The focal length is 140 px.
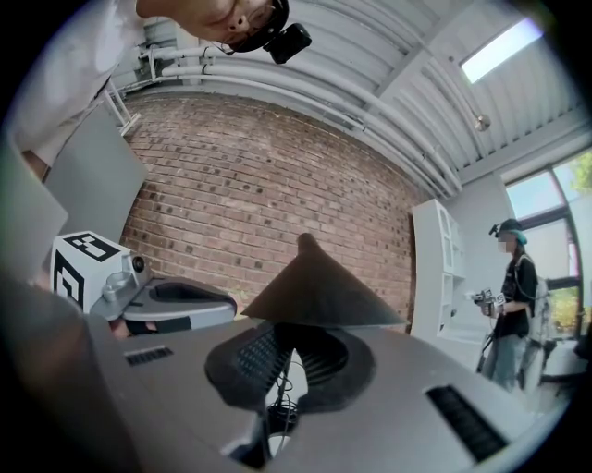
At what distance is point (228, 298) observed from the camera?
0.135 meters

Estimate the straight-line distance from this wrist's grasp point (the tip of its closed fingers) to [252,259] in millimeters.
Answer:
635

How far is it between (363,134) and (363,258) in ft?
4.467

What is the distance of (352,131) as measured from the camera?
1276 mm

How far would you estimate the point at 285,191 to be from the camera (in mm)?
837

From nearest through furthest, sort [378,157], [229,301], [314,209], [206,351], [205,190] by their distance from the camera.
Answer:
[206,351], [229,301], [205,190], [314,209], [378,157]

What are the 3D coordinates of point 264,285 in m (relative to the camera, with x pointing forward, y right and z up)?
(0.688, -0.170, -0.261)

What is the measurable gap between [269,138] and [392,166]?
147.1 cm

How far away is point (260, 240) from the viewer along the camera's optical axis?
731 mm

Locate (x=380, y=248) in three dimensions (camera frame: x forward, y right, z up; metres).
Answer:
(1.019, 0.669, -0.108)

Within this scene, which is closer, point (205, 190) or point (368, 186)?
point (205, 190)

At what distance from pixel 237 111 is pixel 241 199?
849 mm

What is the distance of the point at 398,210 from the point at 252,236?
54.32 inches

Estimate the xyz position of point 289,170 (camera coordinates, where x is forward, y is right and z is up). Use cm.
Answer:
(88.3, -4.7, 43.6)

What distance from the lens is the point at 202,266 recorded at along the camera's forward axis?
60.5cm

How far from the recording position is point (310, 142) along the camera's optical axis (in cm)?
101.1

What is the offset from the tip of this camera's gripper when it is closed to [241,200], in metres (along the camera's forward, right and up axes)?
(0.633, -0.301, 0.247)

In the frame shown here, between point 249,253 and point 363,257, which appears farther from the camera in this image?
point 363,257

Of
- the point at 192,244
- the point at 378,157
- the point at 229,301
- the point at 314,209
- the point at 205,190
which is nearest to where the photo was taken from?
the point at 229,301

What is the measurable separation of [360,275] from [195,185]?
1186mm

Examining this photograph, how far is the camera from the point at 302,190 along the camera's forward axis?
87.8 centimetres

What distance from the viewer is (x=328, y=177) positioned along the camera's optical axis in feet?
3.222

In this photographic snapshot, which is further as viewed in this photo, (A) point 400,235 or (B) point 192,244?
(A) point 400,235

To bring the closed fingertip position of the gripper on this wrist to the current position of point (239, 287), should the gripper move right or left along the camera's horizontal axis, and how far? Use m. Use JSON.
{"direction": "left", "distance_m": 0.283}

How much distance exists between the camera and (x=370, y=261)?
956 millimetres

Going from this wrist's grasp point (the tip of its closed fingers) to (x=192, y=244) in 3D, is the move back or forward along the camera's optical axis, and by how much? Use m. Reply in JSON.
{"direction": "forward", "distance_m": 0.504}

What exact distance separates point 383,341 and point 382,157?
6.253ft
